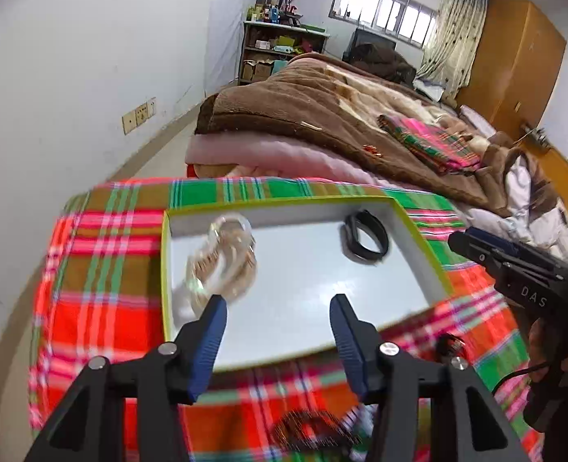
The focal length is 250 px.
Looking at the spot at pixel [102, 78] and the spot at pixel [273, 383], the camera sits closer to the spot at pixel [273, 383].
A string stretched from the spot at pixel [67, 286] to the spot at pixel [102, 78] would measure 0.880 metres.
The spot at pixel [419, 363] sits 0.065 metres from the camera.
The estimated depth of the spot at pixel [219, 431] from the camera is 0.134 metres.
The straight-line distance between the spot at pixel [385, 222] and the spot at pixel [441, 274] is 0.106 metres.
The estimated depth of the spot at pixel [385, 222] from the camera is 0.318 metres.
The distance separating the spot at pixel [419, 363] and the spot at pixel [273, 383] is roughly 0.138 metres.
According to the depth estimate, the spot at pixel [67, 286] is 0.170 metres from the camera.
